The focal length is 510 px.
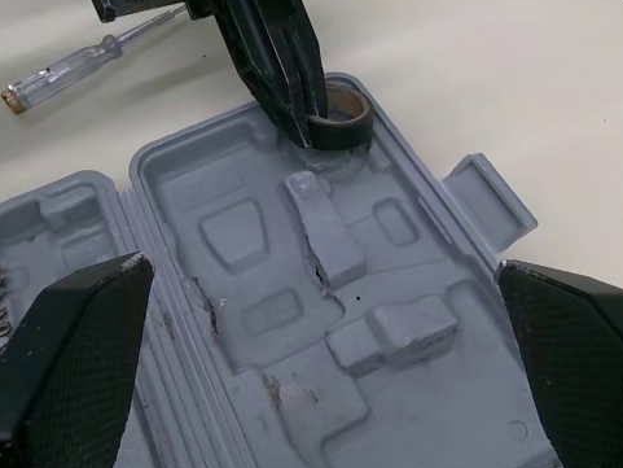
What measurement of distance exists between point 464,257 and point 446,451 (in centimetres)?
7.5

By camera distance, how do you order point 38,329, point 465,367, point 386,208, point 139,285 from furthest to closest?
1. point 386,208
2. point 465,367
3. point 139,285
4. point 38,329

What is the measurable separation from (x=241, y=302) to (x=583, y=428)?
15.5 centimetres

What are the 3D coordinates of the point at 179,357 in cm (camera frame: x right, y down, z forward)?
(-5.0, 4.6, 18.7)

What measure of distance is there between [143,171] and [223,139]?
0.135 feet

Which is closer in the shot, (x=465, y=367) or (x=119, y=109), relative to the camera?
(x=465, y=367)

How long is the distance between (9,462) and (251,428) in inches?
5.20

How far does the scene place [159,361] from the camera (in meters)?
0.186

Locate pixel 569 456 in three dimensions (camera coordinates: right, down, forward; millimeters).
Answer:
(40, 35, 80)

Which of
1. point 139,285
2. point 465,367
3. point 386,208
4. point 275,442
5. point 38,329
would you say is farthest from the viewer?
point 386,208

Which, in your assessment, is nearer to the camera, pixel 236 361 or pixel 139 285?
pixel 139 285

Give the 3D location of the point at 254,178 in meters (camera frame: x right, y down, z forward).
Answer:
(-0.028, -0.027, 0.243)

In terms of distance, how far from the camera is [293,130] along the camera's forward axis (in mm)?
215

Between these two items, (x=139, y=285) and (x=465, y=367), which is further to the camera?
(x=465, y=367)

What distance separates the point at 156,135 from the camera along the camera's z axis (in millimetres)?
269

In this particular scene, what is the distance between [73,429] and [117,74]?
270mm

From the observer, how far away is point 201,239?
0.229 m

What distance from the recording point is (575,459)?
0.079 m

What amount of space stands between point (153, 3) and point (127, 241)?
99mm

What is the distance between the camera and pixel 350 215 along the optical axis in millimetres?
230

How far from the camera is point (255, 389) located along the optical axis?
185mm

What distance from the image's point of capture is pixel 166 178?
0.793 ft

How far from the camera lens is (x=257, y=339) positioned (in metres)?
0.207
